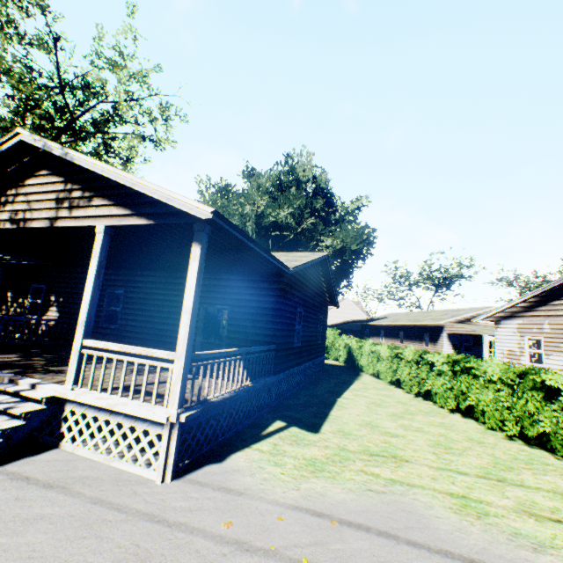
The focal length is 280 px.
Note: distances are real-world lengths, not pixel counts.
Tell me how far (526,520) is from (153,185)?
8.48m

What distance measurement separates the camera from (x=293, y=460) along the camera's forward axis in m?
5.89

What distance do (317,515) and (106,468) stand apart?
367cm

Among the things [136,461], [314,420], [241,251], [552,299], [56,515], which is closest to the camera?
[56,515]

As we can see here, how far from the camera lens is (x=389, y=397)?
13.0 meters

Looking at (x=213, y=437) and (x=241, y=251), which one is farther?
(x=241, y=251)

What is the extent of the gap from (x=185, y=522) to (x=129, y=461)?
180 centimetres

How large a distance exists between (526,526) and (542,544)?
0.42 meters

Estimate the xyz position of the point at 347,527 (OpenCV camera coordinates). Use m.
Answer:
(0.94, 3.52, 4.04)

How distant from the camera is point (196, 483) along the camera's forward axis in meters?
4.74

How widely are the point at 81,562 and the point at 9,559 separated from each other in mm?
740

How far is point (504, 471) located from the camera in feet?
20.9

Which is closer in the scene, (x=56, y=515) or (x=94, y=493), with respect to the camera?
(x=56, y=515)

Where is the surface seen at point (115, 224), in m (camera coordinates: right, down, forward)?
(-3.53, -1.21, 5.98)

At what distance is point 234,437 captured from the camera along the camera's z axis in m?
6.75

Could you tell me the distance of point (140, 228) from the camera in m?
6.00

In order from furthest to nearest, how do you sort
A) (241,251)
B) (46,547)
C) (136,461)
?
(241,251), (136,461), (46,547)

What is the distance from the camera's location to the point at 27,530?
3426 mm

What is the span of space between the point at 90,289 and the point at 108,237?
1204 millimetres

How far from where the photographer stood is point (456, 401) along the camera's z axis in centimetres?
1162

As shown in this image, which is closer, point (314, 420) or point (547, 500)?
point (547, 500)

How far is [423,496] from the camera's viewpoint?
16.5 ft

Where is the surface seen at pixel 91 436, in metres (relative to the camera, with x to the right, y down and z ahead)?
(-4.08, 3.34, 6.06)
